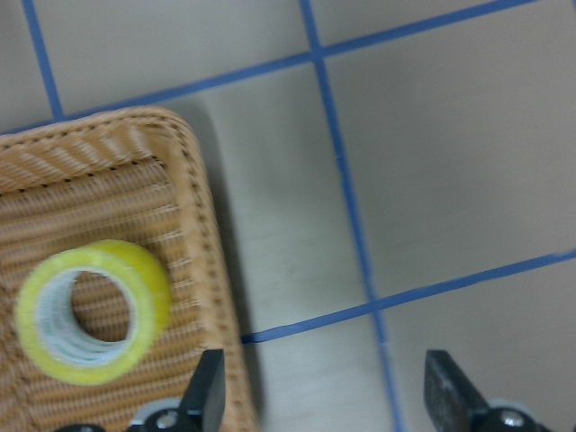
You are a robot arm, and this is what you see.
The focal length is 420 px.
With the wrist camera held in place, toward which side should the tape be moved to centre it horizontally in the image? Right
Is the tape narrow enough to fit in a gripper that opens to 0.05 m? No
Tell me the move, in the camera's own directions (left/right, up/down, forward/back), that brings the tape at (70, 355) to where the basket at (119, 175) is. Right by 0.026 m, up by 0.156 m, forward by 0.038 m
